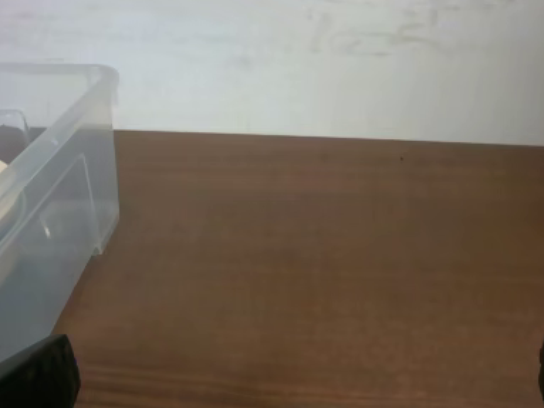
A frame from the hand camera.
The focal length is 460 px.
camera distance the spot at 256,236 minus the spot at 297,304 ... 77 mm
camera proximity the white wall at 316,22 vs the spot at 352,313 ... the spot at 352,313
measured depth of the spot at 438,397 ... 279 mm
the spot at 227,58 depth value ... 586 mm
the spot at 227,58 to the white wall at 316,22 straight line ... 120 mm
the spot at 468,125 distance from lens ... 603 mm
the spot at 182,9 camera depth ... 560 mm
